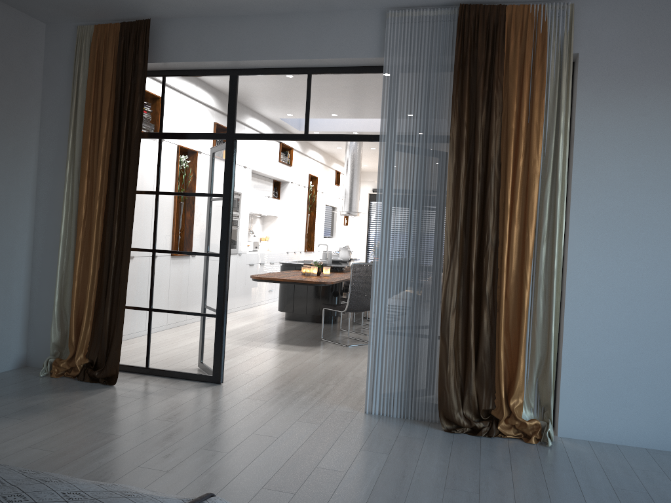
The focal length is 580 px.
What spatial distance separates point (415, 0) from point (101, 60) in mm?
2699

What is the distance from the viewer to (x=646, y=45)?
3.98 metres

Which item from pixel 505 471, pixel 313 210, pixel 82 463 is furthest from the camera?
pixel 313 210

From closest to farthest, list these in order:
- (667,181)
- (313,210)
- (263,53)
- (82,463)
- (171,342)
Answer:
(82,463) → (667,181) → (263,53) → (171,342) → (313,210)

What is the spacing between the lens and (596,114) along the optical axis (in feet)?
13.3

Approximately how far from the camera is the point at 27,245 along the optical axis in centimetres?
515

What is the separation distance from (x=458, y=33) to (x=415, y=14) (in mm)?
390

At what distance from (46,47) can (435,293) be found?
405 cm

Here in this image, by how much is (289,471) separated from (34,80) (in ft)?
13.3

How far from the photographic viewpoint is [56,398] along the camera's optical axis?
4.30 meters

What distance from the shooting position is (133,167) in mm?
4803

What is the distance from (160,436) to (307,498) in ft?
3.97

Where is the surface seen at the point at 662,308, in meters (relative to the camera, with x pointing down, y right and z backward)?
(0.49, 2.21, -3.93)

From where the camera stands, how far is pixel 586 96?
407 cm

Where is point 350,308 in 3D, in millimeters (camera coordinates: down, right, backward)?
(886, 188, -7094)

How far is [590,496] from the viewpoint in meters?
3.10

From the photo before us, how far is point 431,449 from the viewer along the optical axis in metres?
3.68

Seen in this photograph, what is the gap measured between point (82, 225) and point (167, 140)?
1029 mm

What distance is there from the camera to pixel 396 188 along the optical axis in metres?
4.37

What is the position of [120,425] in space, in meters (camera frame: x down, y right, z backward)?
(1.24, -1.40, -3.80)

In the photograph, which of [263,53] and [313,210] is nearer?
[263,53]

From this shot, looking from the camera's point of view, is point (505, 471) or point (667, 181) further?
point (667, 181)

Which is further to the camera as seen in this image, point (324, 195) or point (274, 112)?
point (324, 195)
